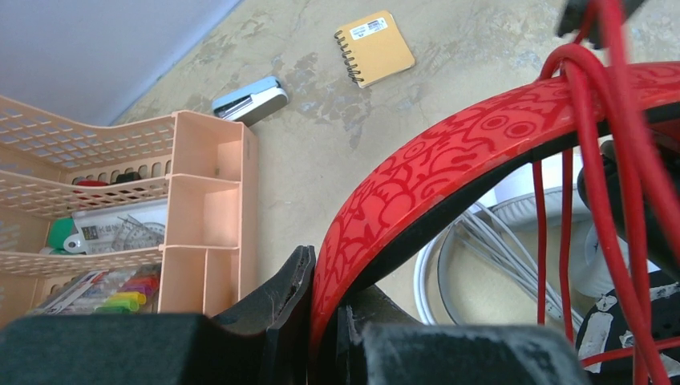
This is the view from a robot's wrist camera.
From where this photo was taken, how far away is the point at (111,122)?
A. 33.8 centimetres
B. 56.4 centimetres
B. 56.4 centimetres
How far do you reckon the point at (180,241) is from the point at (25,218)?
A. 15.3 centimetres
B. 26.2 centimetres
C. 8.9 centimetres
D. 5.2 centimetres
B. 26.2 centimetres
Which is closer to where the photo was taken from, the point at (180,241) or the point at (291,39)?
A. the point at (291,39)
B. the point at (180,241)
B. the point at (180,241)
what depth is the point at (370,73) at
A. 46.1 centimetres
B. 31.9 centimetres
A. 46.1 centimetres
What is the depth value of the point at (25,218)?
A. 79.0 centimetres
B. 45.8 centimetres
B. 45.8 centimetres
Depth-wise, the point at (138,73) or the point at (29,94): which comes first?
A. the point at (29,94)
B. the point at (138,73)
A. the point at (29,94)
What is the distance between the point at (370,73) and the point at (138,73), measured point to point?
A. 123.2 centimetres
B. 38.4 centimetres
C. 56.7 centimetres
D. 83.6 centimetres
B. 38.4 centimetres
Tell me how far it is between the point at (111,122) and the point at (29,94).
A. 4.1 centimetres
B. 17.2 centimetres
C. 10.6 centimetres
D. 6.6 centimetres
C. 10.6 centimetres
